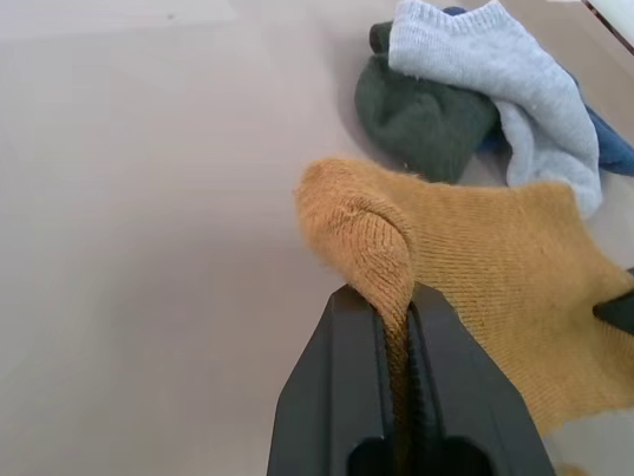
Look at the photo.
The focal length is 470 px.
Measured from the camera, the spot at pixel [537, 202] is 15.3 cm away.
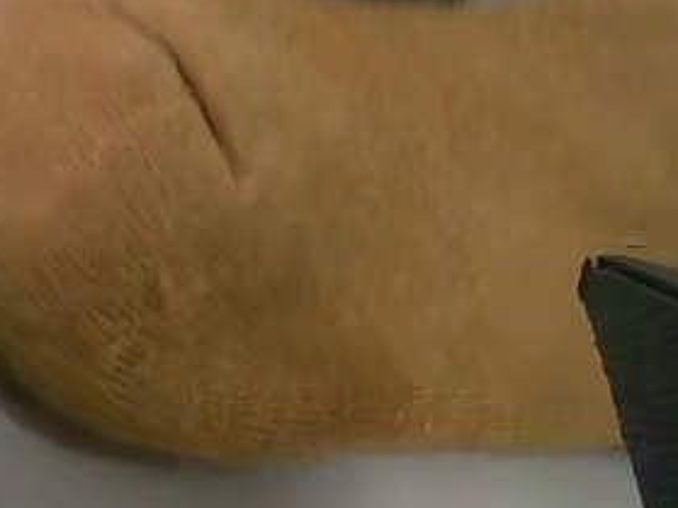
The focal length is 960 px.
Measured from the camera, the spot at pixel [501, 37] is 16.5 cm away.
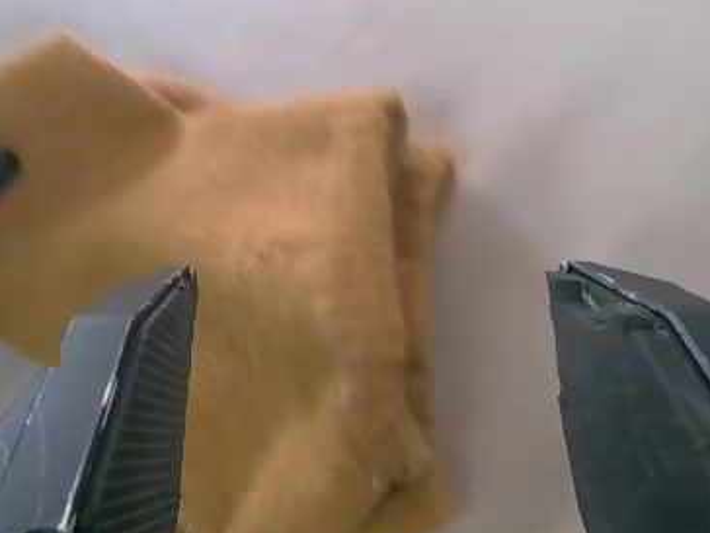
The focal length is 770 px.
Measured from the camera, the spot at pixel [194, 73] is 22.7 cm away.
